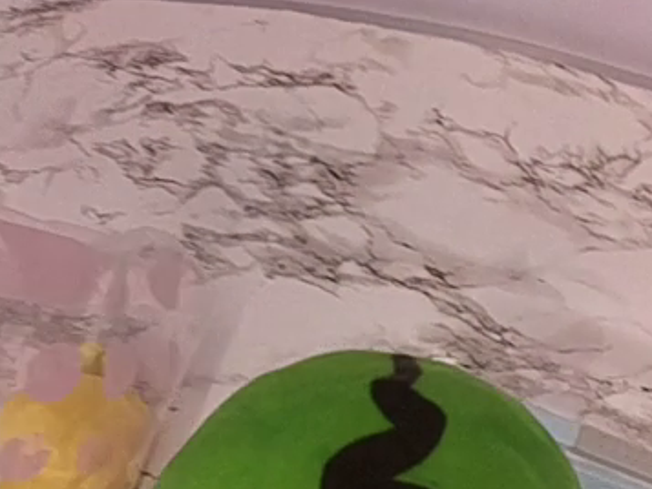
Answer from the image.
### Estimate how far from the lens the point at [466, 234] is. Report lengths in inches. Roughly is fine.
15

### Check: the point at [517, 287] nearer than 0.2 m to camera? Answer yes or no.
No.

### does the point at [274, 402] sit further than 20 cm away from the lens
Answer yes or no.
No.

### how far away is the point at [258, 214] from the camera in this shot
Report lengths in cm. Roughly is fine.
41

